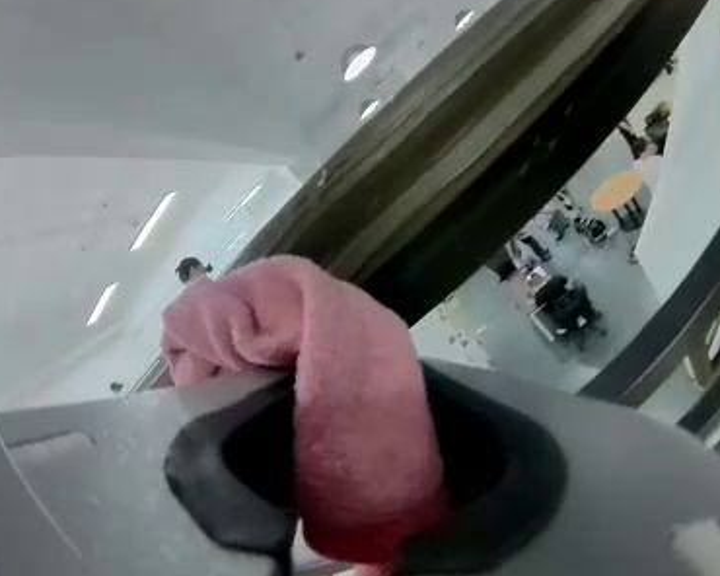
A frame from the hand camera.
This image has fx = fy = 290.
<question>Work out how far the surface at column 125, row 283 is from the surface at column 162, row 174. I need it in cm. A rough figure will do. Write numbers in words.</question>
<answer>Two hundred seventy-six centimetres</answer>
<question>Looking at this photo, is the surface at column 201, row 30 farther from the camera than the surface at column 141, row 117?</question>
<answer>Yes</answer>
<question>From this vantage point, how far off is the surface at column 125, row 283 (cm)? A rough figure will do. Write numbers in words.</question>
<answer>Five hundred twenty-six centimetres</answer>
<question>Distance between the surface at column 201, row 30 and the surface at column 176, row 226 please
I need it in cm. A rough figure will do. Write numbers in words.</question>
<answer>Three hundred sixty-four centimetres</answer>
